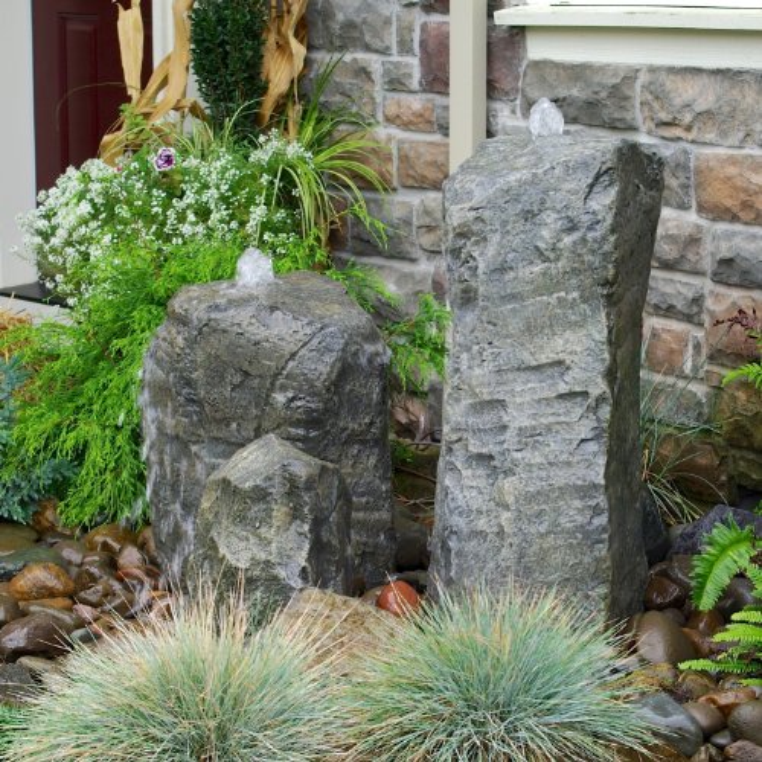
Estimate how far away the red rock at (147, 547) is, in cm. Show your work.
Opposite edges: (145, 526), (153, 564)
Actual size ≈ 13.6 cm
Apparent size = √((153 − 145)² + (564 − 526)²) = 39 px
Focal length ≈ 1670 px
Depth = focal length × actual size / apparent size = 1670 × 13.6 / 39 = 582.4 cm
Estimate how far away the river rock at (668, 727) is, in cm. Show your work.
Opposite edges: (647, 694), (698, 749)
Actual size ≈ 18.8 cm
Apparent size = √((698 − 647)² + (749 − 694)²) = 75 px
Depth = focal length × actual size / apparent size = 1670 × 18.8 / 75 = 418.6 cm
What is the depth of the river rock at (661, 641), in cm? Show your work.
Opposite edges: (635, 644), (693, 644)
Actual size ≈ 16.6 cm
Apparent size = 693 − 635 = 58 px
Depth = focal length × actual size / apparent size = 1670 × 16.6 / 58 = 478.0 cm
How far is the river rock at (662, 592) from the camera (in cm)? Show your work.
Opposite edges: (644, 594), (685, 594)
Actual size ≈ 12.8 cm
Apparent size = 685 − 644 = 41 px
Depth = focal length × actual size / apparent size = 1670 × 12.8 / 41 = 521.4 cm
